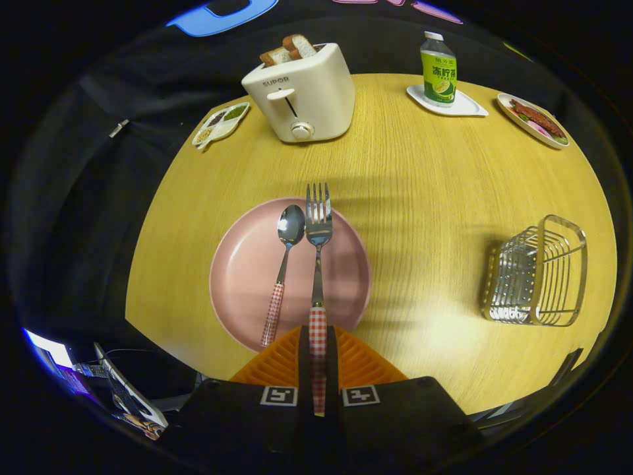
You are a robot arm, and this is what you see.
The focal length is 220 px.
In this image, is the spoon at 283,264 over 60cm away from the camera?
no

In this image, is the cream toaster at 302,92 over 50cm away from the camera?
no

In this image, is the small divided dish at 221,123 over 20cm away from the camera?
yes

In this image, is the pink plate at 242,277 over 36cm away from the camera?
no

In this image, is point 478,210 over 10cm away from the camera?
yes

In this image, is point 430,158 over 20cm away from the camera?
yes

